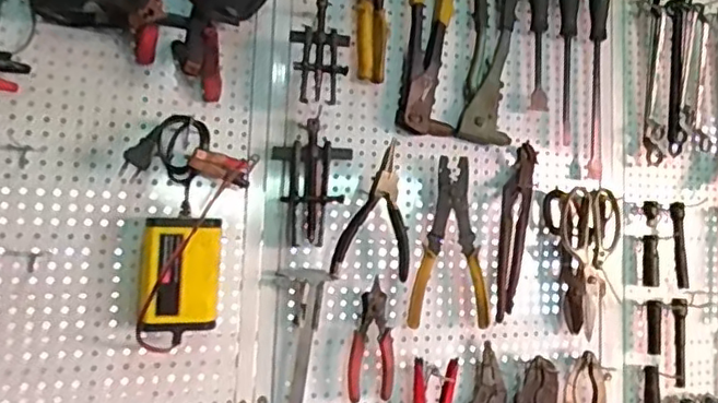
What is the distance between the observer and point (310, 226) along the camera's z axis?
84.5cm

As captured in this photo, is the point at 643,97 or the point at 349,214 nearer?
the point at 349,214

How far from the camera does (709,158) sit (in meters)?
1.011

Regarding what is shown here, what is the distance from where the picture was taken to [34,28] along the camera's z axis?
81.6cm

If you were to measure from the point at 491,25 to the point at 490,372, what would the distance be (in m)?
0.482

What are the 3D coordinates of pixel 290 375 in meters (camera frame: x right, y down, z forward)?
(-0.081, 0.216, 0.880)

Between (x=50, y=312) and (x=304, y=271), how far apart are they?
28.0cm

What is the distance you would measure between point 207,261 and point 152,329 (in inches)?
3.65

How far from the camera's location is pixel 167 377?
85.2 centimetres

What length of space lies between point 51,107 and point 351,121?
0.343 m

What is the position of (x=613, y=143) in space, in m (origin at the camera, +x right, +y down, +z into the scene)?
(0.393, -0.089, 0.984)

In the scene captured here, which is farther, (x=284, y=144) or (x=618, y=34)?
(x=618, y=34)

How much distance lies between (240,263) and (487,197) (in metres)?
0.341

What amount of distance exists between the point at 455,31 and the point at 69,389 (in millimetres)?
645

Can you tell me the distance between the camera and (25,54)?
804 mm

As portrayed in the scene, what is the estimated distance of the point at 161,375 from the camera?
2.786 feet

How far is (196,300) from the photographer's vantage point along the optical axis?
804mm

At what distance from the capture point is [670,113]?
38.61 inches

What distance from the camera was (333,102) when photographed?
853mm

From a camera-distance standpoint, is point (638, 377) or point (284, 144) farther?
point (638, 377)

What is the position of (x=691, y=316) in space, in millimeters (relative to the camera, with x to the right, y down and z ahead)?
(522, 183, 997)

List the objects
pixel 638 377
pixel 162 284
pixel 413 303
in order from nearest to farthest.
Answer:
1. pixel 162 284
2. pixel 413 303
3. pixel 638 377

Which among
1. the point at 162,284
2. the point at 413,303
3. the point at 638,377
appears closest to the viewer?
the point at 162,284
